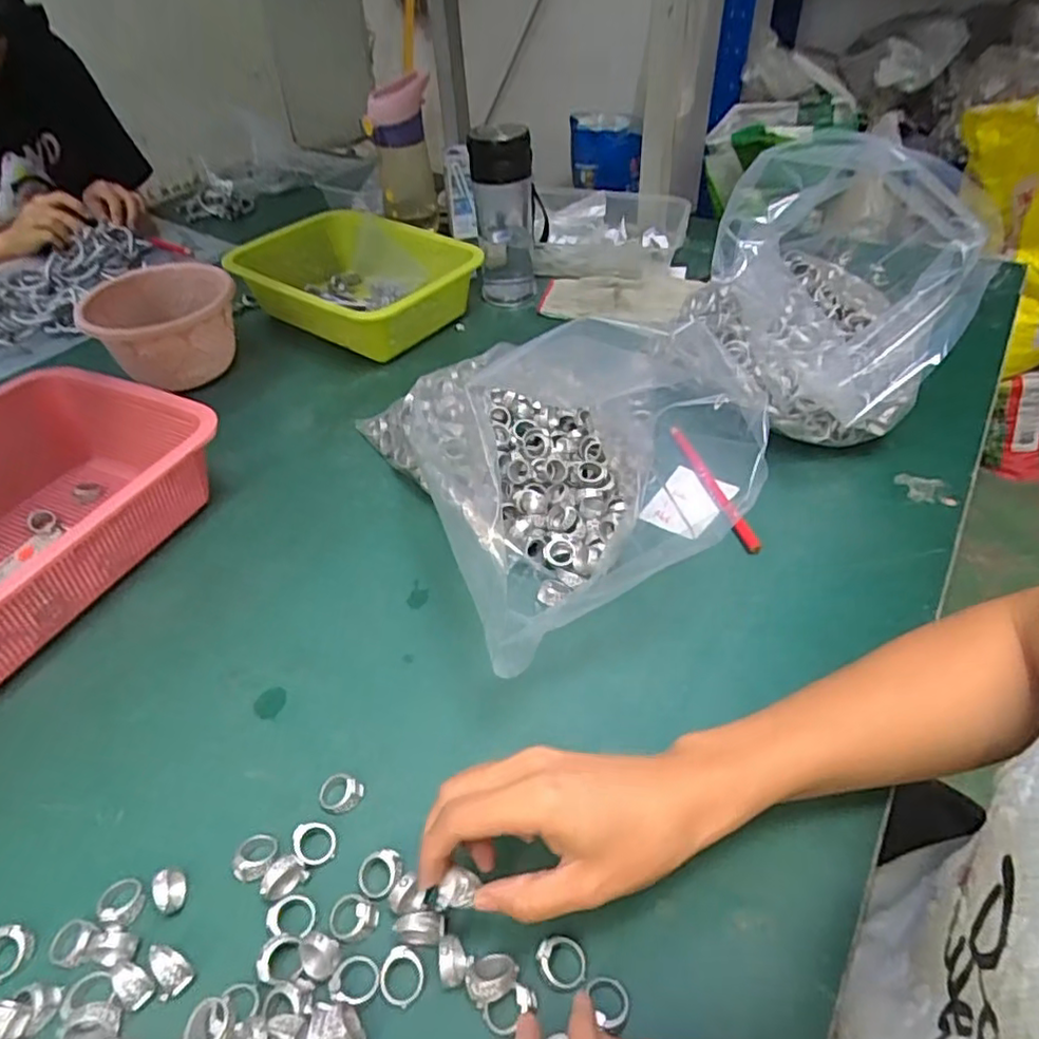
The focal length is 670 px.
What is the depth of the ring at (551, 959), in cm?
31.7
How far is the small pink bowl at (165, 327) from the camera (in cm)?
72.0
